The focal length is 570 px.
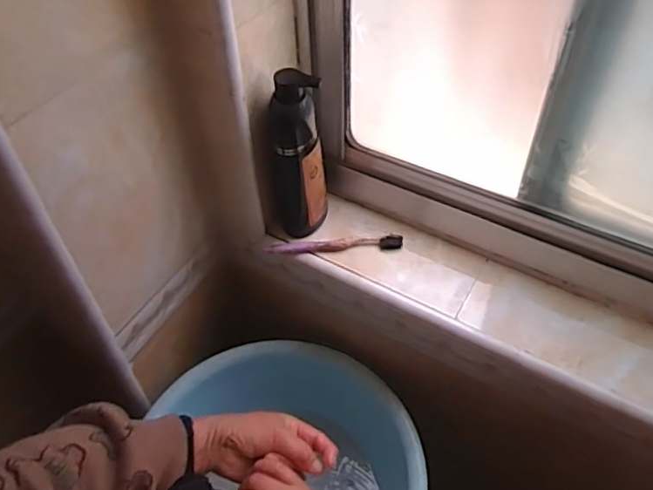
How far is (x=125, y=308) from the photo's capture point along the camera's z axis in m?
0.693

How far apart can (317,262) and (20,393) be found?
441 mm

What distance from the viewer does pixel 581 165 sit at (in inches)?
23.94

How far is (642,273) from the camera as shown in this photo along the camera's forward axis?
2.211 ft

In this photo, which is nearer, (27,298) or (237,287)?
(27,298)

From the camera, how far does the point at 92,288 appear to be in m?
0.632

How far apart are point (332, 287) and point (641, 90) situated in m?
0.406

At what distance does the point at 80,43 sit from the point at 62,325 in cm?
42.7

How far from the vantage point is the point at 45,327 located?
0.775 m

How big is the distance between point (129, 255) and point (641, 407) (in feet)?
1.895

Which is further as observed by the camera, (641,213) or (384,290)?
(384,290)

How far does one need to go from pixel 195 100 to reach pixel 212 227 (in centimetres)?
19.8

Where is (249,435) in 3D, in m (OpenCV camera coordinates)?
(-0.076, 0.188, 0.567)

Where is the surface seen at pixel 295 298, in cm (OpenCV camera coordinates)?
(-4.6, 7.8, 83.6)

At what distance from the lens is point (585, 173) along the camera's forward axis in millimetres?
609

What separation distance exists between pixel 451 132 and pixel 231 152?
0.284 m

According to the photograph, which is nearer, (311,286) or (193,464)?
(193,464)

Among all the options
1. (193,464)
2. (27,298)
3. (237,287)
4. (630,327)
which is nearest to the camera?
(193,464)

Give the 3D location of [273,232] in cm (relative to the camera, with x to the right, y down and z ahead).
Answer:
(-7.2, -1.7, 77.2)

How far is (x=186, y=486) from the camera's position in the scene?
535 mm

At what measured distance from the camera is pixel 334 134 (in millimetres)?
750

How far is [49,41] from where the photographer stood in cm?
48.3

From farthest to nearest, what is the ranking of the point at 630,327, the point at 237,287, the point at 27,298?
the point at 237,287 → the point at 27,298 → the point at 630,327
